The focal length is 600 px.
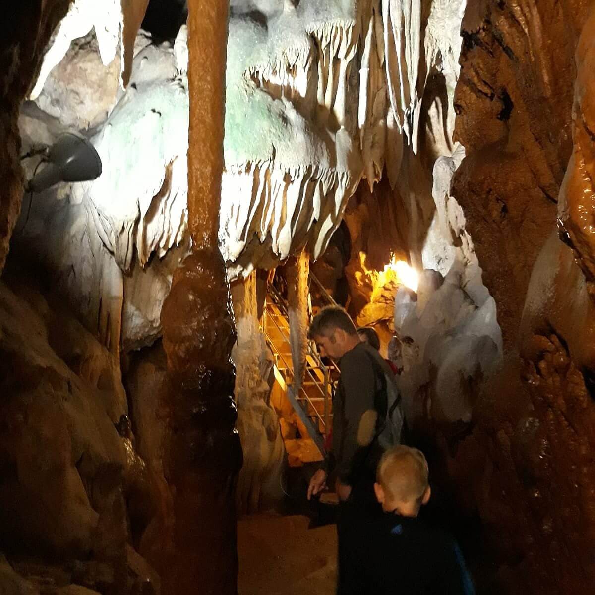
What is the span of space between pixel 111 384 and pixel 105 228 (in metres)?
1.03

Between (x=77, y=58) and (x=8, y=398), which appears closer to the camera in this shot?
(x=8, y=398)

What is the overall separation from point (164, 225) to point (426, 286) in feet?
8.81

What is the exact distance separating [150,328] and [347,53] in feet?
7.76

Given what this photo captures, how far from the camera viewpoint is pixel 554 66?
6.12ft

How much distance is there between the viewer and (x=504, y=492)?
2.40m

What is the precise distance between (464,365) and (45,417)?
8.12ft

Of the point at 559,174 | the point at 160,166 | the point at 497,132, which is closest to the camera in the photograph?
the point at 559,174

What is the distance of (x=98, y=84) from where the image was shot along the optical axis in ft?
12.8

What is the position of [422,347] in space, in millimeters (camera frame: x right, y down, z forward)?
(1075, 428, 5121)

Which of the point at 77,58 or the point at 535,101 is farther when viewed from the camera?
the point at 77,58

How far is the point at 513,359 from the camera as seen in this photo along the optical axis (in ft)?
7.66

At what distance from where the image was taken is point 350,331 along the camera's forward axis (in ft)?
7.79

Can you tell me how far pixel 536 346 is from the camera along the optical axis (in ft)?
5.89

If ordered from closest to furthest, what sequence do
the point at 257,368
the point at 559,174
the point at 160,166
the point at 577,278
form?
the point at 577,278 → the point at 559,174 → the point at 160,166 → the point at 257,368

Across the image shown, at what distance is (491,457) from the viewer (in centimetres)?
247

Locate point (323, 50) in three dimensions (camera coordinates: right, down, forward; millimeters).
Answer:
(174, -1656, 3996)

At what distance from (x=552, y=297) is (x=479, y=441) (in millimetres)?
1235

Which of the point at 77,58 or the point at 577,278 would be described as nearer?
the point at 577,278

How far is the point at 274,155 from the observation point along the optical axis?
384 cm

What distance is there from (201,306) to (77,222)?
249 centimetres

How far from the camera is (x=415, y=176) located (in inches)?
255

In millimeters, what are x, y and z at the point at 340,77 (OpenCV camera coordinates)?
(301, -1527, 4141)
